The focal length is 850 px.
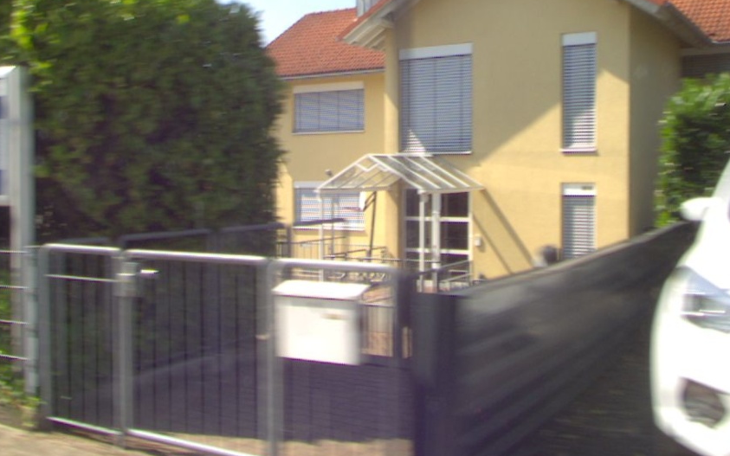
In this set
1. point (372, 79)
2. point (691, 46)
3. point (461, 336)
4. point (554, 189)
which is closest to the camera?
point (461, 336)

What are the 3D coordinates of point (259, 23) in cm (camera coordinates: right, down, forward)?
(-86, -160, 683)

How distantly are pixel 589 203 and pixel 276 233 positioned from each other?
516 inches

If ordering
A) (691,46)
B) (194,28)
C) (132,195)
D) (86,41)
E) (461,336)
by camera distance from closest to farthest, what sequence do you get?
(86,41) < (132,195) < (194,28) < (461,336) < (691,46)

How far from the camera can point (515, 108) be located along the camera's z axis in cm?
1955

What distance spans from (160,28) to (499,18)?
14937 mm

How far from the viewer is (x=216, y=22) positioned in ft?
21.0

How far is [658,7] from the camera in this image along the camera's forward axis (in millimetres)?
17271

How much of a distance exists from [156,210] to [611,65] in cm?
1463

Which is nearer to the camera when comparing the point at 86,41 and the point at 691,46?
the point at 86,41

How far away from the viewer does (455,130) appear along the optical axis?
66.9 feet

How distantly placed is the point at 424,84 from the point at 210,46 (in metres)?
14.9

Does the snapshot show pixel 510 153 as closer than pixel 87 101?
No

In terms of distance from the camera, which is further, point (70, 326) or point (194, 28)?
point (194, 28)

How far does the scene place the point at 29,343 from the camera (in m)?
4.88

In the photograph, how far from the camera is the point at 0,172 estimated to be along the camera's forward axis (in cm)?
511

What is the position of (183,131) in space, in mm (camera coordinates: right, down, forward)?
(-1313, -674, 6069)

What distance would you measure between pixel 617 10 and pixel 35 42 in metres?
15.5

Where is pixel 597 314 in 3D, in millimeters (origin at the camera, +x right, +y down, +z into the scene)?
(1497, 536, 5618)

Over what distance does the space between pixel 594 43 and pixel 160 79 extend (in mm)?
14637

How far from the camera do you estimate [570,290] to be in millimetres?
4931

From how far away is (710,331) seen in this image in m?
3.30

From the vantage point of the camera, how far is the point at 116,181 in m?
5.56
